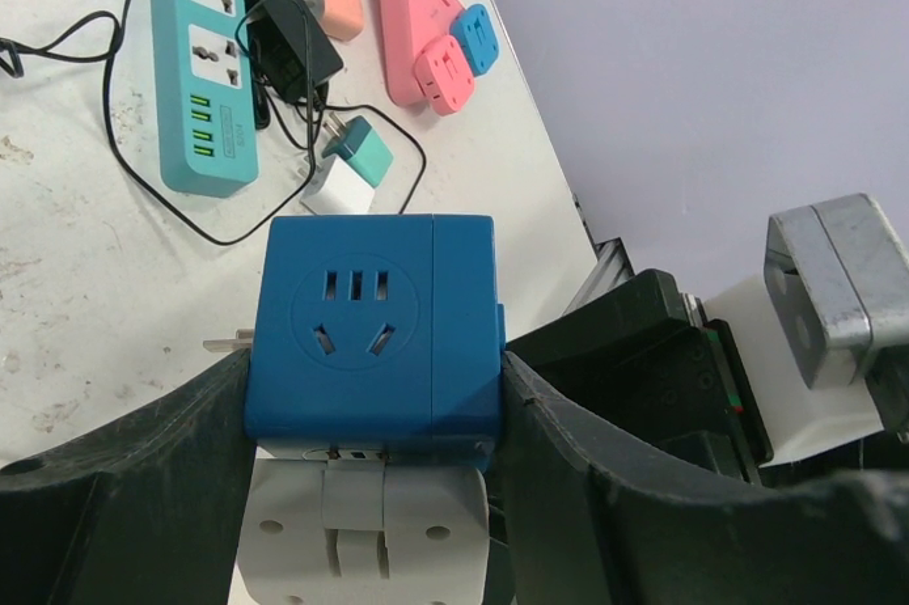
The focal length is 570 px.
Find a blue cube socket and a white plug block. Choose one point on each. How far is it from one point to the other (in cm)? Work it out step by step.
Blue cube socket: at (376, 350), depth: about 13.2 cm
White plug block: at (338, 193), depth: about 40.8 cm
Difference in the image plane: about 9.4 cm
Depth difference = 40.8 - 13.2 = 27.6 cm
Total distance = sqrt(difference in the image plane^2 + depth difference^2) = sqrt(9.4^2 + 27.6^2) = 29.2 cm
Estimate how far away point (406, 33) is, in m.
0.487
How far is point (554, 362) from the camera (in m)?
0.209
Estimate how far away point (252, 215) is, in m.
0.382
